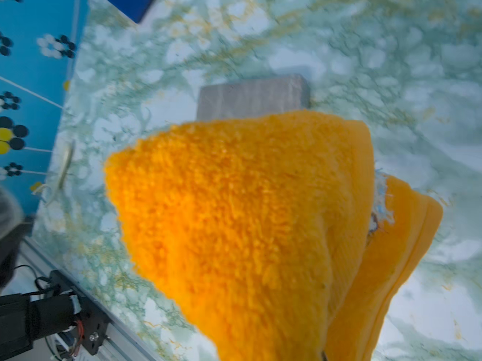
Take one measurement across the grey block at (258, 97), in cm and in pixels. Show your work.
True size ≈ 15.4 cm
Endpoints: (198, 105), (308, 91)
Size in the image = √((308 − 198)² + (105 − 91)²) = 111 px
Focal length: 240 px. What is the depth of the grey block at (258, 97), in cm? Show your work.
Distance = focal length × true size / size in the image = 240 × 15.4 / 111 = 33.3 cm
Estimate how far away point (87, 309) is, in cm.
44.8
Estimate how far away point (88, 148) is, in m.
0.500
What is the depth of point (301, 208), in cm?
6.2
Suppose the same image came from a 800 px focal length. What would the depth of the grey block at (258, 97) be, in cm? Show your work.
Distance = focal length × true size / size in the image = 800 × 15.4 / 111 = 111.0 cm
